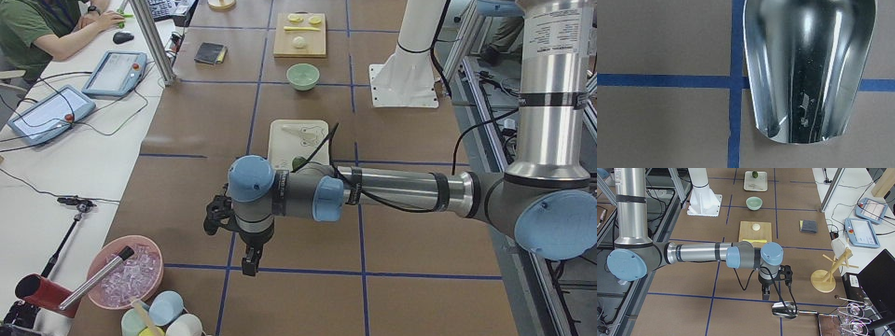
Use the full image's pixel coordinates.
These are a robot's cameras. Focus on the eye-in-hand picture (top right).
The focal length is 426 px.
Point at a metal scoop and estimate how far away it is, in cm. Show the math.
Location: (810, 55)
Opposite edges: (743, 23), (874, 23)
Size in pixels = 874 - 743 = 131 px
Physical size ≈ 9.6 cm
Distance from the camera = focal length * physical size / size in pixels = 426 * 9.6 / 131 = 31.2 cm
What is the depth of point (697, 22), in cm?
35.1
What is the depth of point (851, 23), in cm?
31.4
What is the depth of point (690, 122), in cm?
35.1
